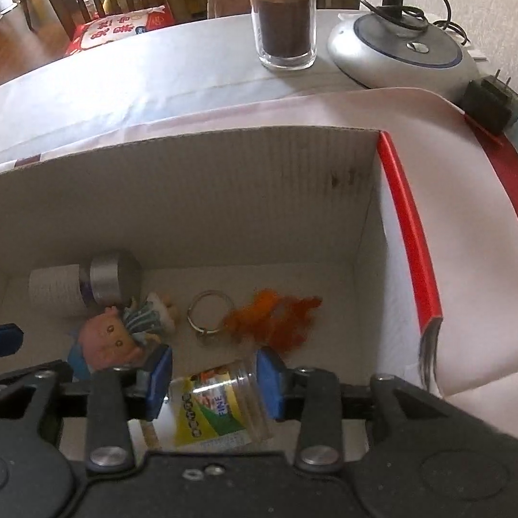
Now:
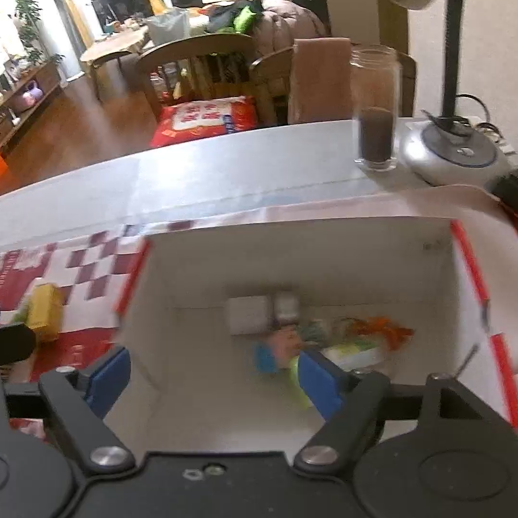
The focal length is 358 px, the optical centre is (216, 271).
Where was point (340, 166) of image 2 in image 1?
[239, 66]
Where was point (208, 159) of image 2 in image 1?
[79, 75]
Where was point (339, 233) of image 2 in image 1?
[165, 163]
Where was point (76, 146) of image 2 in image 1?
[5, 78]
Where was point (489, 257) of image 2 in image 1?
[450, 192]
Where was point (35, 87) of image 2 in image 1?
out of view
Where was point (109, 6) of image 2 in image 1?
out of view
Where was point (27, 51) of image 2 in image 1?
out of view
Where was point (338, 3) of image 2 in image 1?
out of view
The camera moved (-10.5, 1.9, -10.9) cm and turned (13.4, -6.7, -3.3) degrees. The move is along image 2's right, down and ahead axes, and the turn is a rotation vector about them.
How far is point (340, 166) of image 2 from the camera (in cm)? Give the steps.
Same point in image 1: (239, 66)
Lens distortion: too large to triangulate
Depth by eye ≈ 48.6 cm
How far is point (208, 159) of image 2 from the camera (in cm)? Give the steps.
Same point in image 1: (79, 75)
Lens distortion: too large to triangulate
Depth by eye ≈ 57.1 cm
